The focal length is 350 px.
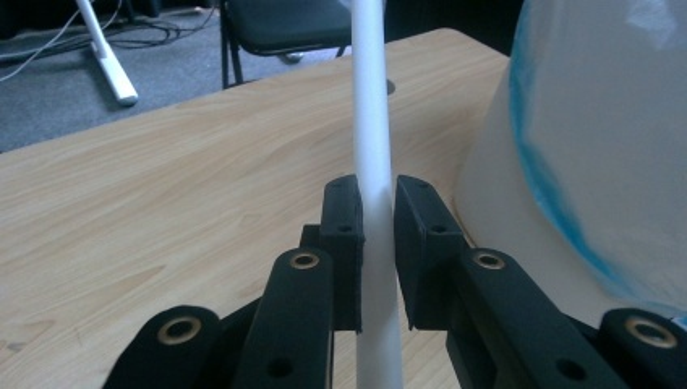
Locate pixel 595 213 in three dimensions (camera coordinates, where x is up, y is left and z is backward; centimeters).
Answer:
(-1.0, -13.5, -18.7)

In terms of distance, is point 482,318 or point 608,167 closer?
point 482,318

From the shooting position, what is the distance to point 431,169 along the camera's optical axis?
363mm

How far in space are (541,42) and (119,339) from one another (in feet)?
1.01

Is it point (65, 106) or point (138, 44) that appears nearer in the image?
point (65, 106)

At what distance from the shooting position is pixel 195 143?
0.36m

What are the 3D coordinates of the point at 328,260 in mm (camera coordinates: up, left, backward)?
(-14, 3, -73)

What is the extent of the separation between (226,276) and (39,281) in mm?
129

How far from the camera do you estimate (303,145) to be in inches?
14.58

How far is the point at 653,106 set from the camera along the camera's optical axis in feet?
0.46

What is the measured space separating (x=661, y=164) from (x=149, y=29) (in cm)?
207.3

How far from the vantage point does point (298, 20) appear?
0.95 metres

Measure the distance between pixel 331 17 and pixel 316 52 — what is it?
0.69m

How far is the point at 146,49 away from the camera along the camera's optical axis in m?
1.61

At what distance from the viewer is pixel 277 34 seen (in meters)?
0.89

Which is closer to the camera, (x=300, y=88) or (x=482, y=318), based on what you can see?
(x=482, y=318)

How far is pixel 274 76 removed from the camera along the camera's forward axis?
1.484 feet

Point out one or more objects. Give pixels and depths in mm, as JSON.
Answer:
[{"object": "white stick", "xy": [370, 122], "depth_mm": 109}]
